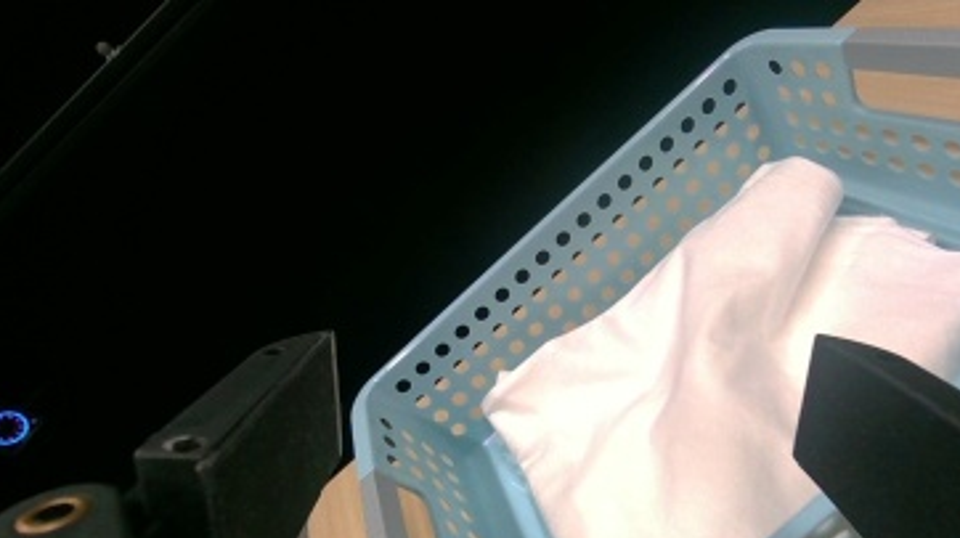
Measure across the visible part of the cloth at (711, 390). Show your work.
Actual size ≈ 20.4 cm
Opposite edges: (550, 527), (905, 228)
Apparent size = √((905 - 550)² + (527 - 228)²) = 464 px
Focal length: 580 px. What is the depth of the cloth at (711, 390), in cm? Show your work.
Distance from the camera = focal length · actual size / apparent size = 580 · 20.4 / 464 = 25.5 cm
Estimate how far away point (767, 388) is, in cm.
23.4
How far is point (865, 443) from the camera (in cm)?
8.3
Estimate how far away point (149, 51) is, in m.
0.701
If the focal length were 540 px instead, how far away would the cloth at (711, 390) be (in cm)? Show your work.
Distance from the camera = focal length · actual size / apparent size = 540 · 20.4 / 464 = 23.7 cm
